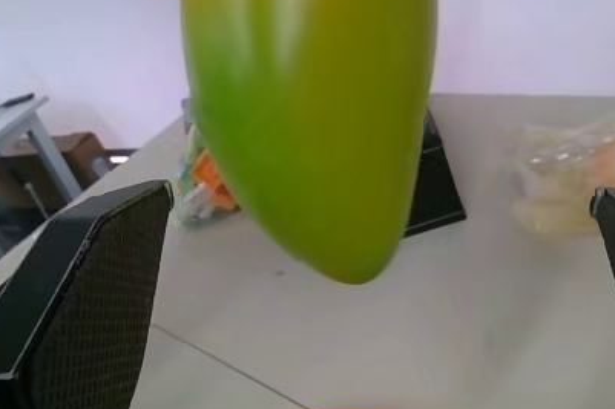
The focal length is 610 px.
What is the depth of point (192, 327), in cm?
51.8
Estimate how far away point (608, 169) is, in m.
0.454
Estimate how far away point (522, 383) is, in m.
0.354
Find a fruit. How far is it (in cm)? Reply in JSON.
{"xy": [316, 65], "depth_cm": 10.5}
